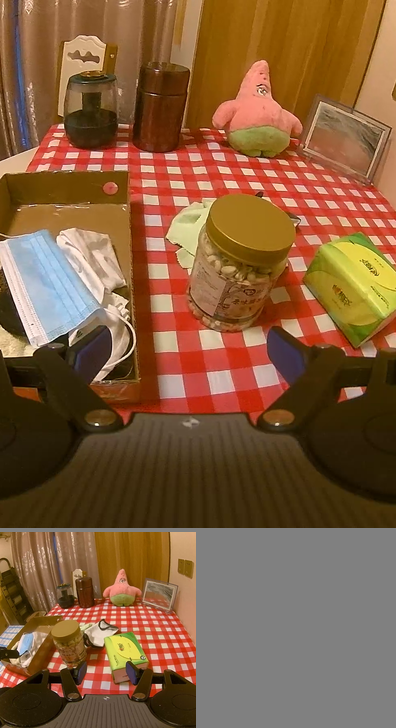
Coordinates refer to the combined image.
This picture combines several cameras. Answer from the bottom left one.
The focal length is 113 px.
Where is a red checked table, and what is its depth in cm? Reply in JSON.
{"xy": [159, 630], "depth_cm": 49.3}
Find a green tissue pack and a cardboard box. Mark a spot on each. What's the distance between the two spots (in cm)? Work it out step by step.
Green tissue pack: at (124, 651), depth ≈ 30.4 cm
Cardboard box: at (42, 646), depth ≈ 39.1 cm
Gap in the image plane ≈ 30.1 cm
Depth gap = 39.1 - 30.4 = 8.7 cm
Distance = √(gap in the image plane² + depth gap²) = √(30.1² + 8.7²) = 31.3 cm
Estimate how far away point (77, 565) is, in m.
1.390
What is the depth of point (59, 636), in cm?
30.7
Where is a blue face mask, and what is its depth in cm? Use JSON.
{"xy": [25, 643], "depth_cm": 40.1}
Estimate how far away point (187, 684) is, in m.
0.064
